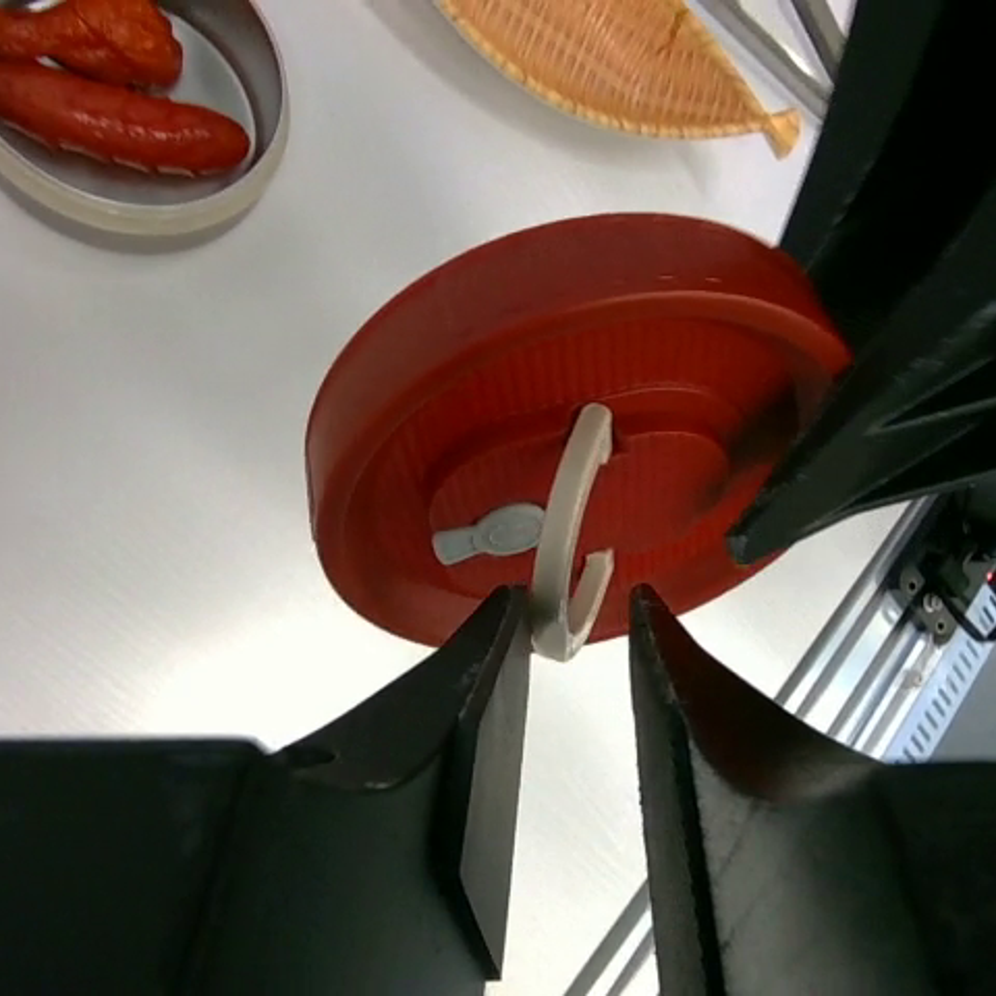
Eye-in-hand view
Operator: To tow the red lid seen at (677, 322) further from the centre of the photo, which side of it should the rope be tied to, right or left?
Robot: right
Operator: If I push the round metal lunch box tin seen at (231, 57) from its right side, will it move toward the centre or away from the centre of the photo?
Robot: away from the centre
